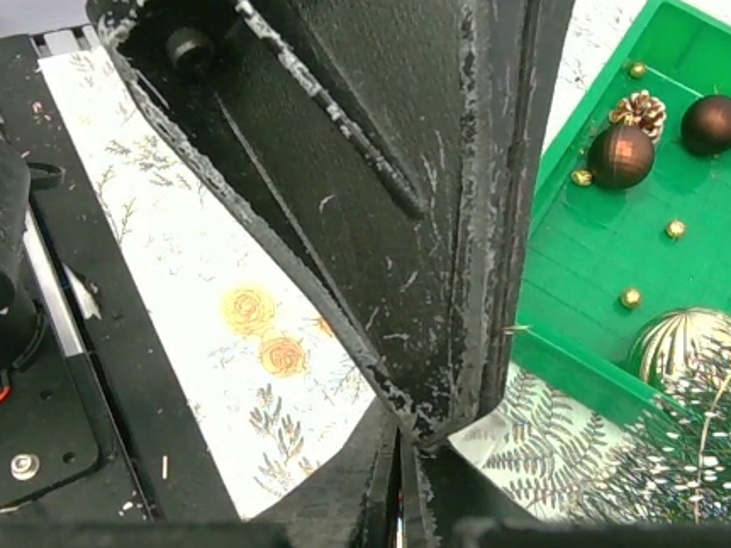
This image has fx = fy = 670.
1. Checking: how far is the dark red ball at (621,153) from my camera right now (centimeters)?
48.6 cm
2. What does the dark red ball at (621,153) measure across (centimeters)?
4.8 cm
3. Tell me the distance between the camera and the green tray at (597,243). Give it in centimeters.
48.9 cm
4. I want to know how far the dark red ball at (621,153) is from the green tray at (597,243). Give it in centimeters.
6.8 cm
